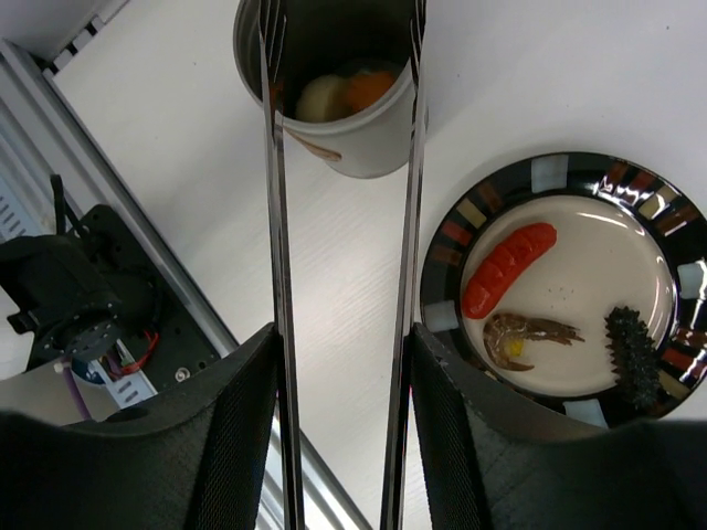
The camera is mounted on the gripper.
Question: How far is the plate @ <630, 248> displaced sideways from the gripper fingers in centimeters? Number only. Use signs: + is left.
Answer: -22

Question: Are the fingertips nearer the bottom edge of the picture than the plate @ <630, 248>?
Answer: yes

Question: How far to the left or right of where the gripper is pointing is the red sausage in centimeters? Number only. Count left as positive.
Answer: -13

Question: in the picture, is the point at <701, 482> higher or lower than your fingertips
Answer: lower

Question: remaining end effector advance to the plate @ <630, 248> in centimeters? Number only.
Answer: 15

